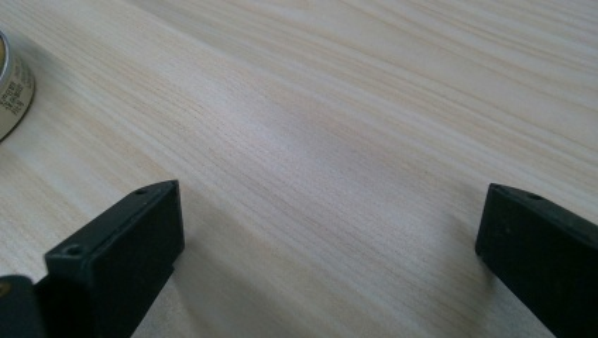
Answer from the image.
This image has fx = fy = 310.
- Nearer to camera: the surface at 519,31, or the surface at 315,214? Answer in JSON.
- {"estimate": "surface at 315,214"}
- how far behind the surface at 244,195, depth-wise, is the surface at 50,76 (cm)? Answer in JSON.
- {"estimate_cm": 2.4}
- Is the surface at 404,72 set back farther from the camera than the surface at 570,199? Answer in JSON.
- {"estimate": true}
